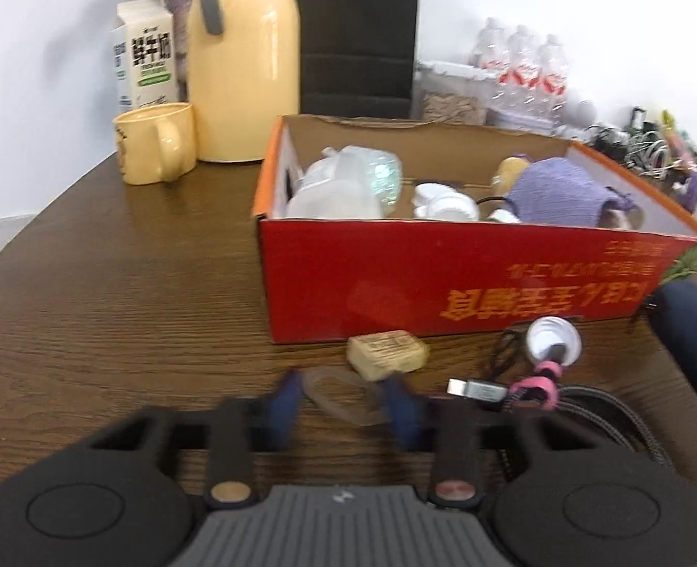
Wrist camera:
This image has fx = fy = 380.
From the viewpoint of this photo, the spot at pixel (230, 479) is 62 mm away.
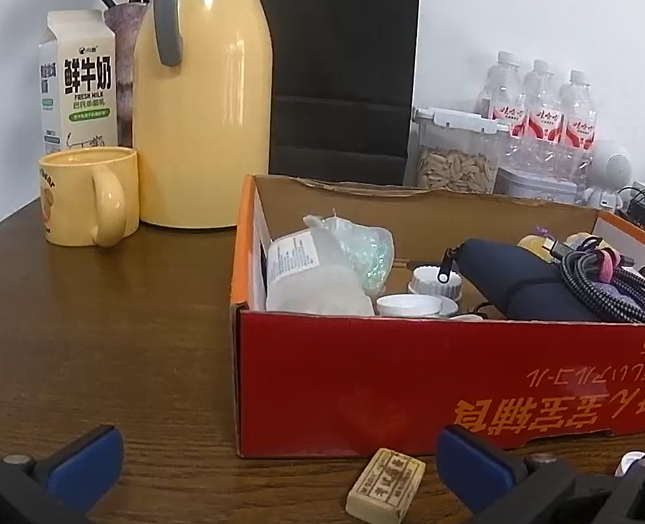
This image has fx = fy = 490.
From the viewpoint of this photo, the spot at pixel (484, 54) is 659 mm away.
